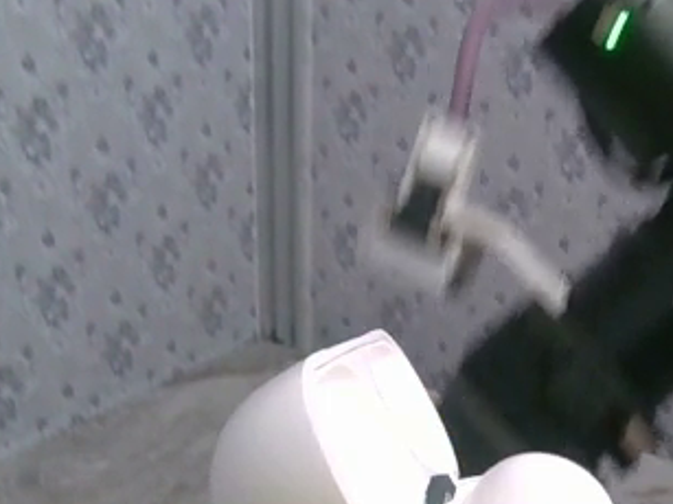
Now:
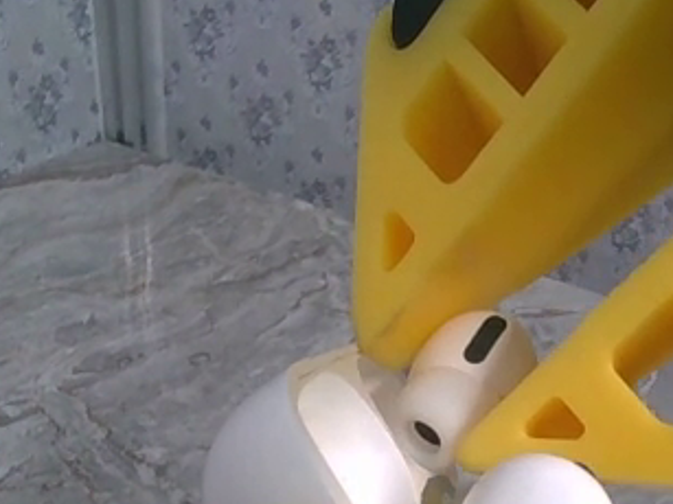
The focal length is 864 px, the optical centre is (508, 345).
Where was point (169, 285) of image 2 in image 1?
hidden
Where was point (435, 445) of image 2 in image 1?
out of view
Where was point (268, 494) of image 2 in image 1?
moved
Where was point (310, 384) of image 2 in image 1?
moved
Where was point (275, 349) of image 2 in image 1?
out of view
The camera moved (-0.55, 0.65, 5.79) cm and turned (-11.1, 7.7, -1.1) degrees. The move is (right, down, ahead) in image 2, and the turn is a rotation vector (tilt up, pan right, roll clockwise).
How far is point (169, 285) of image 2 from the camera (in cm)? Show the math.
Same point in image 1: hidden, so can't triangulate
Estimated depth ≈ 58.2 cm
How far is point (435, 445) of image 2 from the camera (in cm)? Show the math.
Same point in image 1: out of view, so can't triangulate
Estimated depth ≈ 9.8 cm
